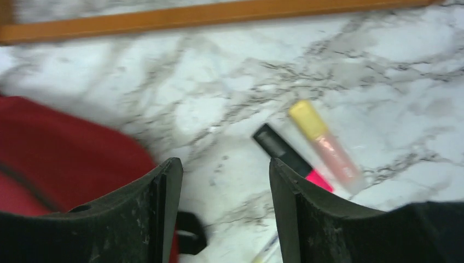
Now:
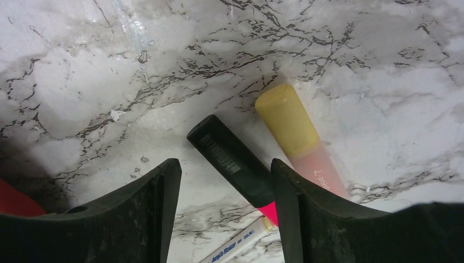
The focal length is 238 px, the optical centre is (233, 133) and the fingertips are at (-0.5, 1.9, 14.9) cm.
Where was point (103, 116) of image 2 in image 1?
[205, 130]
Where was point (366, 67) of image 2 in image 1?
[345, 89]
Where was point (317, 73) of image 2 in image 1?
[319, 95]
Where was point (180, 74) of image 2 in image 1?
[247, 102]
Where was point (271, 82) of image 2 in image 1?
[295, 102]
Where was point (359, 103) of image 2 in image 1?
[348, 109]
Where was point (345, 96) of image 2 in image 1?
[338, 106]
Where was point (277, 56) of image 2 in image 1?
[296, 88]
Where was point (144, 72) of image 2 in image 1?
[229, 103]
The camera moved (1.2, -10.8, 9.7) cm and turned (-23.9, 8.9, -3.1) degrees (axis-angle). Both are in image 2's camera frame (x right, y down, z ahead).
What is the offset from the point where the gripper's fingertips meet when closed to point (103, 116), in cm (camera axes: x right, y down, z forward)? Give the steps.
Match in image 1: (205, 130)
Lens distortion: small
With the camera's turn undone = (205, 130) rotated by (23.9, -8.9, 3.1) degrees = (164, 19)
Parallax in y = 19 - 116 = -97 px
Pixels from centre = 19 - 133 = -114 px
Depth = (focal length × move down - pixels from centre × move ahead) / parallax = (238 × (-10.8) - (-114) × 9.7) / (-97) = (-2570.4 - (-1105.8)) / (-97) = -1464.6 / (-97) = 15.1 cm
Right of the camera = (x - centre x) × depth / focal length = (103 - 233) × 15.1 / 238 = -8.2 cm
Down from the camera = (y - centre y) × depth / focal length = (116 - 133) × 15.1 / 238 = -1.1 cm
Offset = (right, down, depth) - fingertips = (-8.2, -1.1, 15.1) - (-0.5, 1.9, 14.9) = (-7.7, -3.0, 0.2) cm
Between the fingers? no
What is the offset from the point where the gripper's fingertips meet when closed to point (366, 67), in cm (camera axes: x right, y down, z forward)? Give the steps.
Match in image 1: (345, 89)
Lens distortion: small
With the camera's turn undone = (345, 89) rotated by (23.9, -8.9, 3.1) degrees = (323, -16)
Parallax in y = -16 - 67 = -83 px
Pixels from centre = -16 - 133 = -149 px
Depth = (focal length × move down - pixels from centre × move ahead) / parallax = (238 × (-10.8) - (-149) × 9.7) / (-83) = (-2570.4 - (-1445.3)) / (-83) = -1125.1 / (-83) = 13.6 cm
Right of the camera ≈ 7.8 cm
Down from the camera ≈ -3.7 cm
Offset = (right, down, depth) - fingertips = (7.8, -3.7, 13.6) - (-0.5, 1.9, 14.9) = (8.3, -5.6, -1.3) cm
Between the fingers? no
